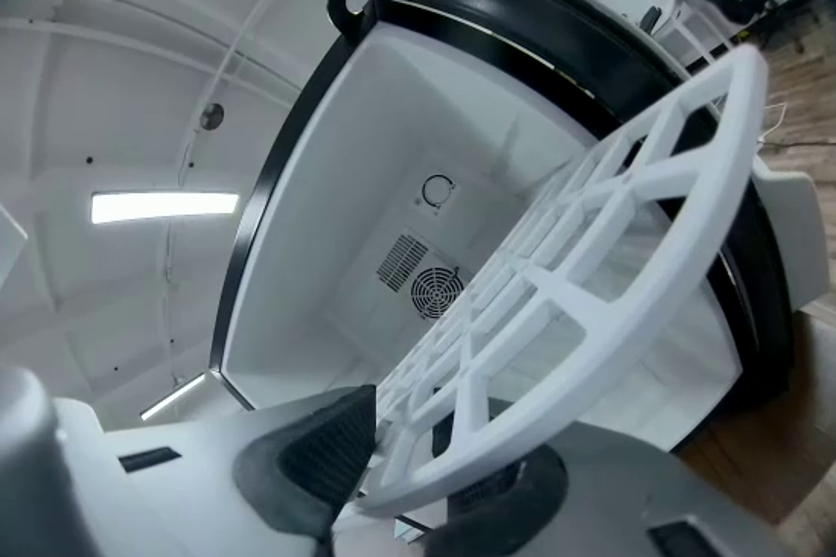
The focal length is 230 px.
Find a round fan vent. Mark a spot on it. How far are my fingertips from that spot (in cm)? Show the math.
Where the fingertips would meet: at (395, 380), depth ≈ 10.7 cm
Round fan vent: at (434, 289), depth ≈ 33.7 cm
Forward = object depth - fingertip depth = 33.7 - 10.7 = 23.0 cm
Right of the fingertips ≈ 4.4 cm
Down from the fingertips ≈ -2.7 cm
Distance = √(forward² + right² + down²) = √(23.0² + 4.4² + (-2.7)²) = 23.6 cm
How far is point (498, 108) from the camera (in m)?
0.121
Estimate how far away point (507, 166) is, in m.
0.199
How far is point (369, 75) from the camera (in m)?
0.130
